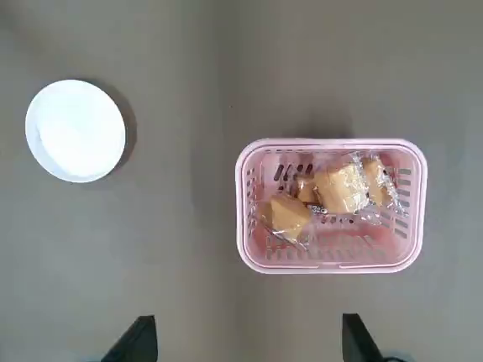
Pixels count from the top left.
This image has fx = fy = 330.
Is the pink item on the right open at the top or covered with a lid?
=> It is open at the top.
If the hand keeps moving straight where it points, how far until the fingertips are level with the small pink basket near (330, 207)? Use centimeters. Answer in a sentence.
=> The small pink basket near (330, 207) lies ahead of the gripper tips, along the gripper axis, by 39.4 centimetres.
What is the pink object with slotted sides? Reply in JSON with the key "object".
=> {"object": "basket"}
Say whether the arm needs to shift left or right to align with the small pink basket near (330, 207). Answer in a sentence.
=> To bring the tool in line with the small pink basket near (330, 207), nudge it right.
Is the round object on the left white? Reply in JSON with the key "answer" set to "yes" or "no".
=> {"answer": "yes"}
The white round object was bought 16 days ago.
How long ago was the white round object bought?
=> 16 days ago
